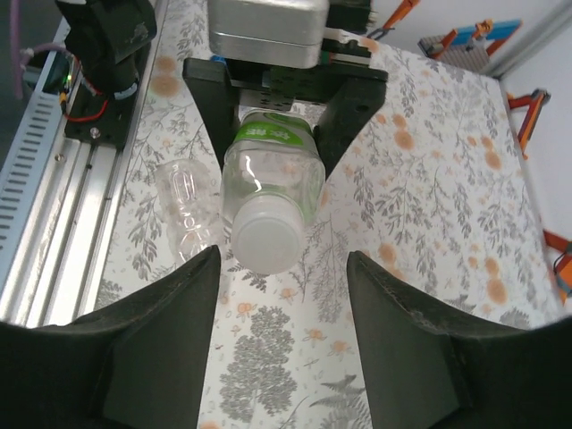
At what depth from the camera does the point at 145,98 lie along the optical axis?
19.38 inches

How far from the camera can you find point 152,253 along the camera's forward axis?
0.420 metres

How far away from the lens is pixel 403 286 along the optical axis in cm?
10.3

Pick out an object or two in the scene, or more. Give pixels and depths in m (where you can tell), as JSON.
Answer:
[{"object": "plain clear bottle", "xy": [183, 210]}, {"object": "white round cap", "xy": [265, 243], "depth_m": 0.153}, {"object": "floral table", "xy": [429, 179], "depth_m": 0.607}]

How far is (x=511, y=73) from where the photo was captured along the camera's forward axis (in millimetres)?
810

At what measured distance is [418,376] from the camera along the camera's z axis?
0.070m

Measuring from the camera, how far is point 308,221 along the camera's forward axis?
0.200 meters

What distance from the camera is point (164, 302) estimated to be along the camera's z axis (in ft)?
0.289

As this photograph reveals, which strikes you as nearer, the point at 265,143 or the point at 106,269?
the point at 265,143

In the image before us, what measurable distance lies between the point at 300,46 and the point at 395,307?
0.321 ft

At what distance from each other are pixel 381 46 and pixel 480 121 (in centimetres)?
25.5

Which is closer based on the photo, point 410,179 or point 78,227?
point 78,227

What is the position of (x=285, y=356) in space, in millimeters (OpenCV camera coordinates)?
(-3, 173, 424)

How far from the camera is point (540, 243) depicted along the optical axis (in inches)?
25.11

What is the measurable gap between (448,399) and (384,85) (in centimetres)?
15.4

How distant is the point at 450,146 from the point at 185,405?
2.209 feet

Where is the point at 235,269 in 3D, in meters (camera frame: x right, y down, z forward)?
(-0.066, 0.071, 0.444)

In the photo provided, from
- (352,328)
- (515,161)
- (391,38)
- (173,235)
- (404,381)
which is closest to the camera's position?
(404,381)
